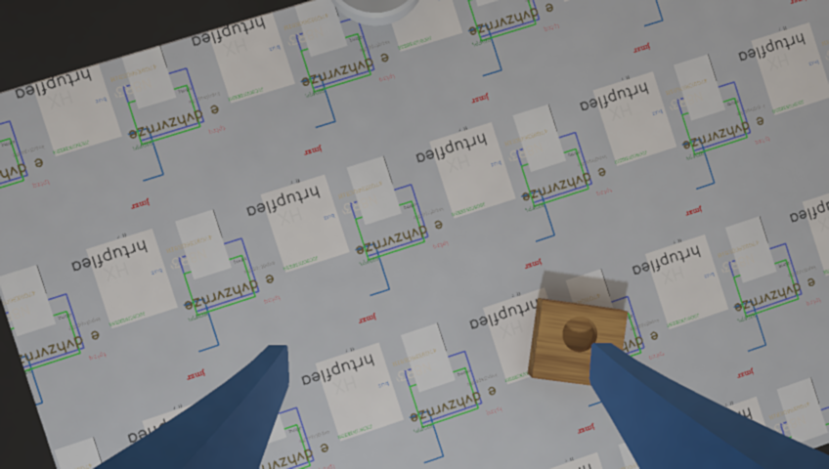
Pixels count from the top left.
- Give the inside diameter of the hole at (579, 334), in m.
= 0.031
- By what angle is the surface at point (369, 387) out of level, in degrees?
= 0
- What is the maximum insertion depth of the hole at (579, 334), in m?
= 0.010
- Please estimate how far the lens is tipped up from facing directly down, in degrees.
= 3
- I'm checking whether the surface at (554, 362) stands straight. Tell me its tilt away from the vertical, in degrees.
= 90
